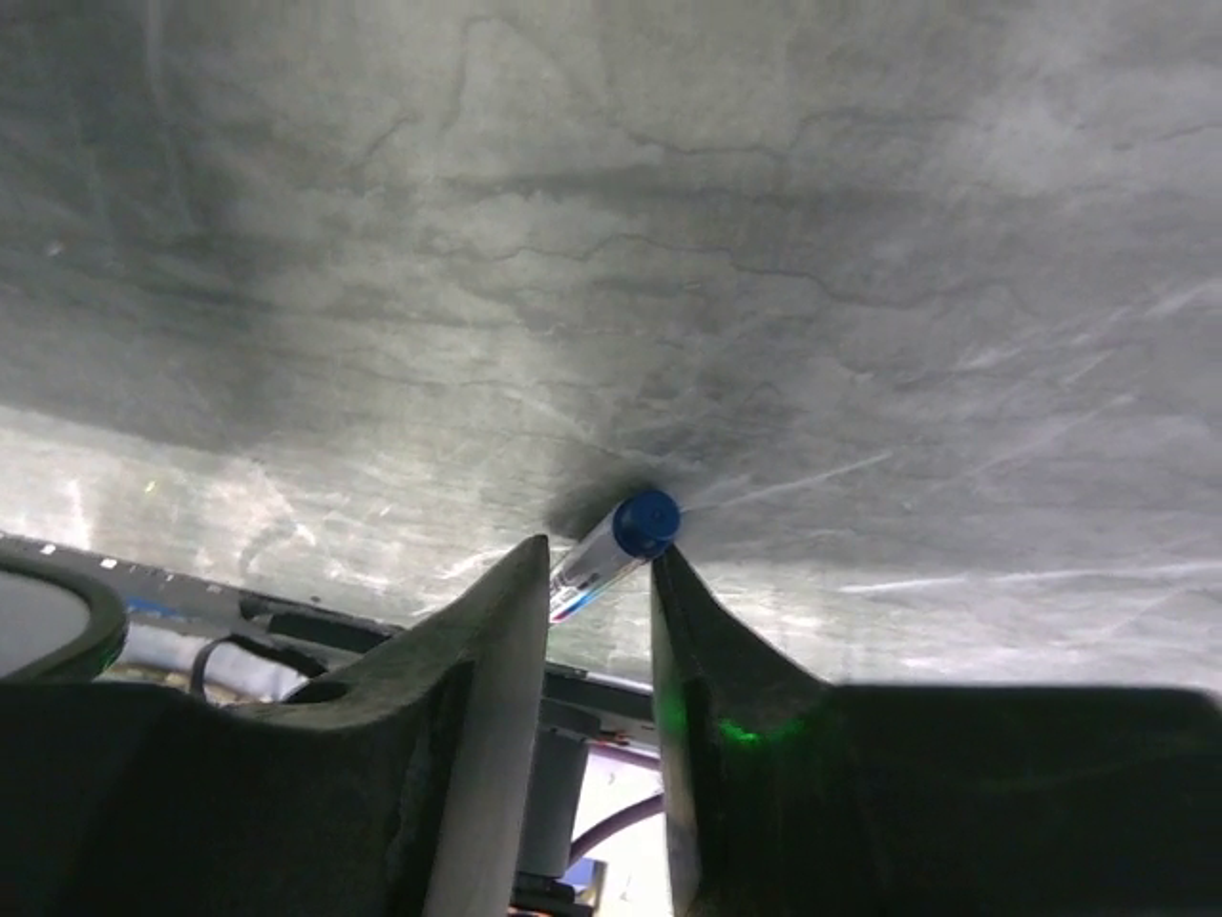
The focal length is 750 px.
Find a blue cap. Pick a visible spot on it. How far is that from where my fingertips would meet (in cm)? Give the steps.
Where the fingertips would meet: pixel (599, 548), depth ≈ 14.9 cm
Blue cap: pixel (646, 516), depth ≈ 12.6 cm
Forward = object depth - fingertip depth = 12.6 - 14.9 = -2.3 cm
Right of the fingertips ≈ 0.9 cm
Down from the fingertips ≈ -0.8 cm
Total distance = √(forward² + right² + down²) = √((-2.3)² + 0.9² + (-0.8)²) = 2.6 cm
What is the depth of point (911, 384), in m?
0.087
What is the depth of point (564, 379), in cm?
10.0
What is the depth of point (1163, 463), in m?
0.091
